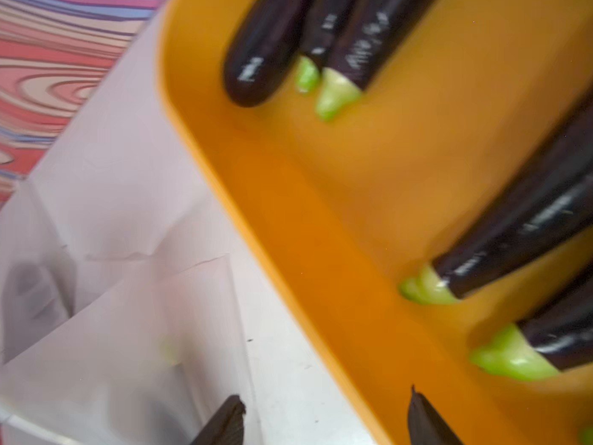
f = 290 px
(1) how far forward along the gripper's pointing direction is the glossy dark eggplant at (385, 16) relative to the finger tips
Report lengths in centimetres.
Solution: 13.1 centimetres
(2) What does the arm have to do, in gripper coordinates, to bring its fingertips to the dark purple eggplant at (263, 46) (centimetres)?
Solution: 4.6 centimetres to the left; 11.5 centimetres up; 17.2 centimetres forward
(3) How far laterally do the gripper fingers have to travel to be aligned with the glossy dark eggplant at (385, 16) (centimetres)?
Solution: 3.0 centimetres to the right
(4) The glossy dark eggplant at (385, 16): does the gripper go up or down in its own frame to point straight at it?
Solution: up
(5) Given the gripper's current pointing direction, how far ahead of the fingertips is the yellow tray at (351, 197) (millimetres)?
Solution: 127 millimetres
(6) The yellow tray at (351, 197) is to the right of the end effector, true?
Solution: yep
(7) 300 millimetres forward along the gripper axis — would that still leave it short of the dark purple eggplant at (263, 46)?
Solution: nope
